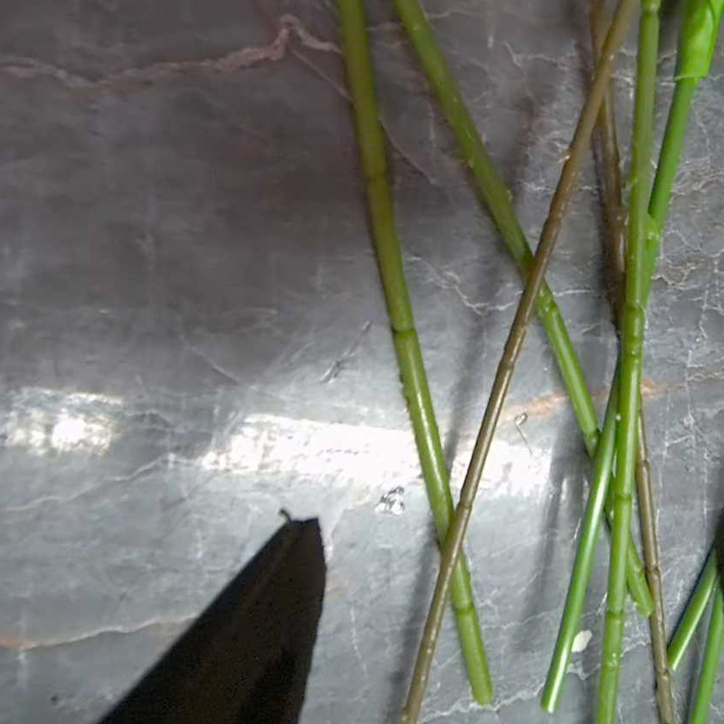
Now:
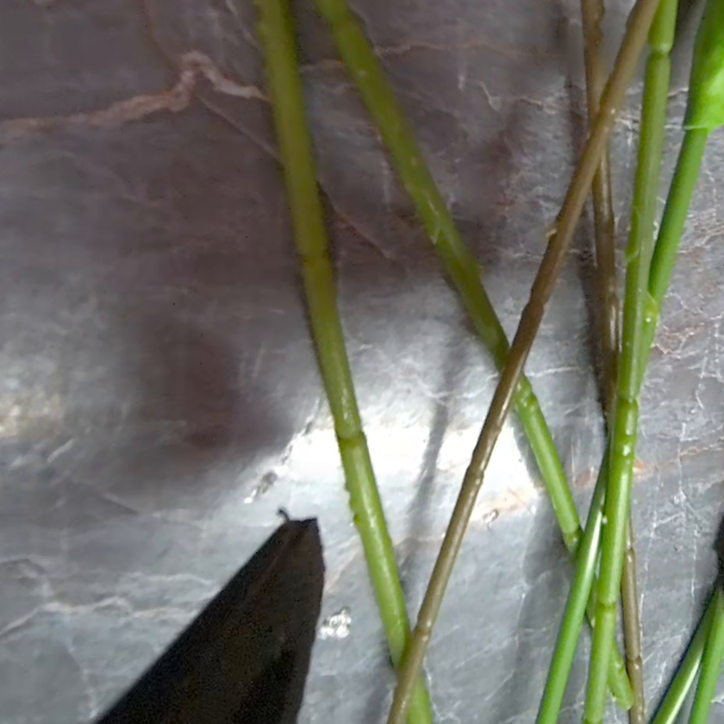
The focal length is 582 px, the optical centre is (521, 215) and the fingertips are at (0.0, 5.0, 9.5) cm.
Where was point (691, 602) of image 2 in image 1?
[704, 523]
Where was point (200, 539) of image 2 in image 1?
[284, 411]
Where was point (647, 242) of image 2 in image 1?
[646, 176]
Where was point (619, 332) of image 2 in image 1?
[625, 253]
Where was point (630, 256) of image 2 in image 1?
[630, 185]
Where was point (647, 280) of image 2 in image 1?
[647, 205]
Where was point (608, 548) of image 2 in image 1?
[622, 448]
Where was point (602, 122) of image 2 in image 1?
[603, 66]
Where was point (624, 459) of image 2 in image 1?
[633, 361]
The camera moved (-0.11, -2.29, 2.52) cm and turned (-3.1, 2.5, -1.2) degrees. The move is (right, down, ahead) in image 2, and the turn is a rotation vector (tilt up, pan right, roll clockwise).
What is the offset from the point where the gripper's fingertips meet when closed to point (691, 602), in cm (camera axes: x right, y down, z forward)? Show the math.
Match in image 1: (704, 523)
Lens distortion: small
Without the rotation = (704, 523) rotated by (3.1, -2.5, 1.2) degrees = (666, 484)
Parallax in y = 484 - 602 = -118 px
Pixels from centre = 484 - 215 = 269 px
Depth = (focal length × move down - pixels from centre × move ahead) / parallax = (582 × (-2.29) - 269 × 2.52) / (-118) = (-1332.78 - 677.88) / (-118) = -2010.66 / (-118) = 17.0 cm
Right of the camera ≈ 5.0 cm
Down from the camera ≈ 10.6 cm
Offset = (right, down, depth) - fingertips = (5.0, 10.6, 17.0) - (0.0, 5.0, 9.5) = (5.0, 5.6, 7.5) cm
Is that point where the fingertips would close? no
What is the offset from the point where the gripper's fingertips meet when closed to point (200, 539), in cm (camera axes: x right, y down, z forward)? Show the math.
Match in image 1: (284, 411)
Lens distortion: small
Without the rotation = (284, 411) rotated by (3.1, -2.5, 1.2) degrees = (254, 375)
Parallax in y = 375 - 539 = -164 px
Pixels from centre = 375 - 215 = 160 px
Depth = (focal length × move down - pixels from centre × move ahead) / parallax = (582 × (-2.29) - 160 × 2.52) / (-164) = (-1332.78 - 403.2) / (-164) = -1735.98 / (-164) = 10.6 cm
Right of the camera ≈ -5.9 cm
Down from the camera ≈ 5.6 cm
Offset = (right, down, depth) - fingertips = (-5.9, 5.6, 10.6) - (0.0, 5.0, 9.5) = (-5.9, 0.6, 1.1) cm
Is that point where the fingertips would close? no
